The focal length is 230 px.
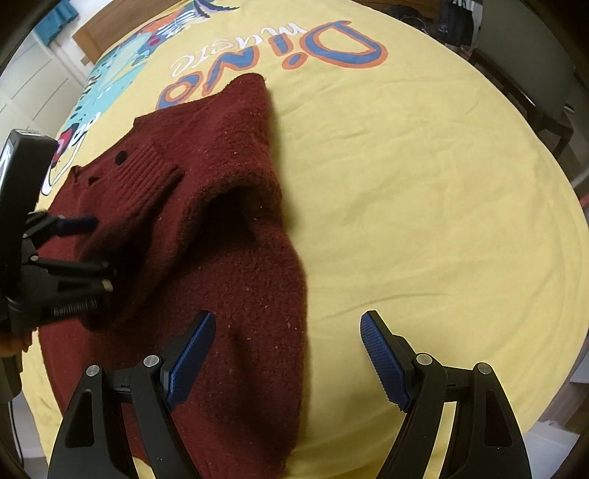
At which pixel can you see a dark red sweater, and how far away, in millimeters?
(235, 228), 163 millimeters

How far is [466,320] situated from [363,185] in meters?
0.128

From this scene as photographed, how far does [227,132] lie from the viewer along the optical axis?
0.154 m

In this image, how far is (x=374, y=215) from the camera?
157 mm

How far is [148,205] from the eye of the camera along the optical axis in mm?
170

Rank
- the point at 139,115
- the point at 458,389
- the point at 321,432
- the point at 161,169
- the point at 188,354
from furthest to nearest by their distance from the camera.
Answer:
the point at 139,115 > the point at 161,169 > the point at 321,432 > the point at 188,354 > the point at 458,389

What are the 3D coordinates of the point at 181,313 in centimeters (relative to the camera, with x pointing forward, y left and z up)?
(15.1, 8.5, -5.5)

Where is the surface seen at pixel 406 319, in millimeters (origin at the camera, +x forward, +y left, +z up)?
(132, -74, -52)

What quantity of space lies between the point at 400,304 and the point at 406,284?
1.4 cm

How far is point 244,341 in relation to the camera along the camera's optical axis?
13.8 cm

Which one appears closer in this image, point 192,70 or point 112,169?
point 112,169

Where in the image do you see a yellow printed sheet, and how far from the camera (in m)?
(423,191), 0.156 m

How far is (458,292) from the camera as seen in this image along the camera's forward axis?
0.425 feet

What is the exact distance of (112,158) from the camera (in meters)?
0.235

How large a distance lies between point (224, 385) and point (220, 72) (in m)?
0.378

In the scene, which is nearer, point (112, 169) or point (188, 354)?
point (188, 354)

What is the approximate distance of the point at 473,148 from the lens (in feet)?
0.530

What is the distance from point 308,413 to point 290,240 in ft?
0.405

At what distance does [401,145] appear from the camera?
0.172 metres
